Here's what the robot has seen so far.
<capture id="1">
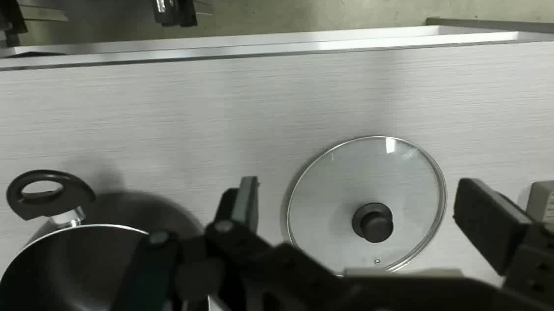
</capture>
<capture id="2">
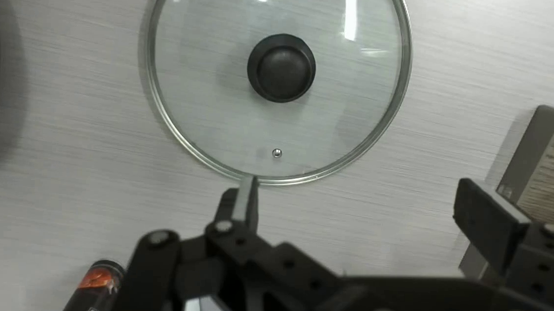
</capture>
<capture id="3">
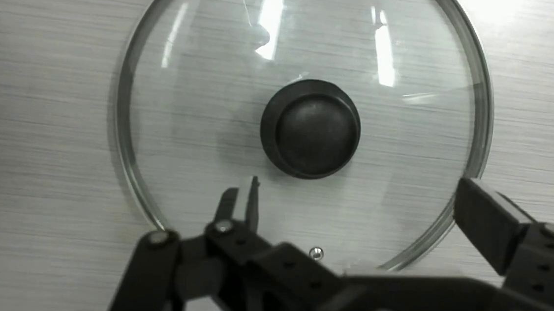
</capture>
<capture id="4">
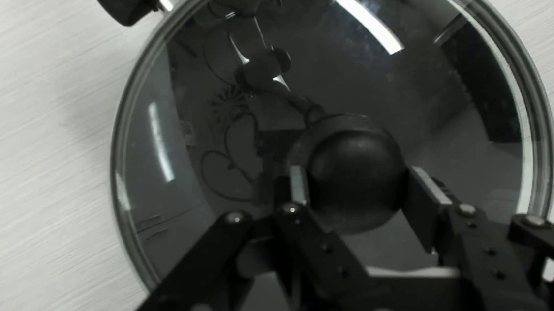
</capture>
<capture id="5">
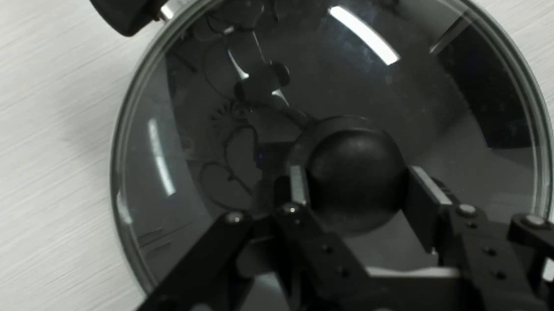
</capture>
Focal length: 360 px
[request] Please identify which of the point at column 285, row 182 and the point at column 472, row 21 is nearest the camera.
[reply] the point at column 285, row 182
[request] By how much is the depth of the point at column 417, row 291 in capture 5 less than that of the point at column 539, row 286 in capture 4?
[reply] 2.5 cm
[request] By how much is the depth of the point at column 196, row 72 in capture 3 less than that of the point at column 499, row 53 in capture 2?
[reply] 11.1 cm
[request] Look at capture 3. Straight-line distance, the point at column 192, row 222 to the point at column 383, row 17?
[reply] approximately 19.2 cm
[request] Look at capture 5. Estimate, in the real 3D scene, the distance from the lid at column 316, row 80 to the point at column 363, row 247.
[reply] approximately 10.2 cm
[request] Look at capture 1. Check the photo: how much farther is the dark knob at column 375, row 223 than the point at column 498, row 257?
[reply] approximately 37.3 cm
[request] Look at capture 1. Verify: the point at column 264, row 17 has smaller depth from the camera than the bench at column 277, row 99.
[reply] nope
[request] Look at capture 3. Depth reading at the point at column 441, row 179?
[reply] approximately 25.7 cm
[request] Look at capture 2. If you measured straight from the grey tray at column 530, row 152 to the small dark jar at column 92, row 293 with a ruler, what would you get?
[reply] approximately 47.5 cm
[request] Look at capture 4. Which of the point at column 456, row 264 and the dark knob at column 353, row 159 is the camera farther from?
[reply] the dark knob at column 353, row 159
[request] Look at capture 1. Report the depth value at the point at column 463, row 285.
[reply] approximately 9.4 cm
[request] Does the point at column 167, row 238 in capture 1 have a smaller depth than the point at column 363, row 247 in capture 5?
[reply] yep
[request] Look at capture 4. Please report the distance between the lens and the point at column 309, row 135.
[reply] approximately 16.9 cm
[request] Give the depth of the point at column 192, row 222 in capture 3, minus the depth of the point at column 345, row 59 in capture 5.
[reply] 5.1 cm
